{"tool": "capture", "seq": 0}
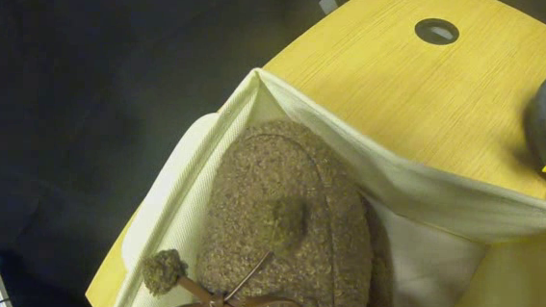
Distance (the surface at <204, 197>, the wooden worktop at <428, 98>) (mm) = 266
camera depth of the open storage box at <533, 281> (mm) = 102
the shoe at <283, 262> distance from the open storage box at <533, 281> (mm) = 125
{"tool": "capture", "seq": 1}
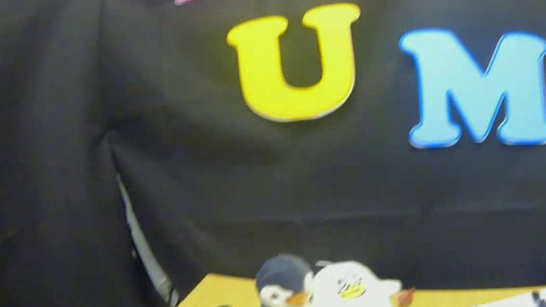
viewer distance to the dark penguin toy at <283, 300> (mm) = 429
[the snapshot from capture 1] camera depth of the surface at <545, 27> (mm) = 493
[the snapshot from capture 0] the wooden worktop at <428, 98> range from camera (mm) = 315
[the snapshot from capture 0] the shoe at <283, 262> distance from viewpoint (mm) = 118
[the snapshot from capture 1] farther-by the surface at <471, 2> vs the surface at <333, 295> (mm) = 122
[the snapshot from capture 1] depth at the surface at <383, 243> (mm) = 694
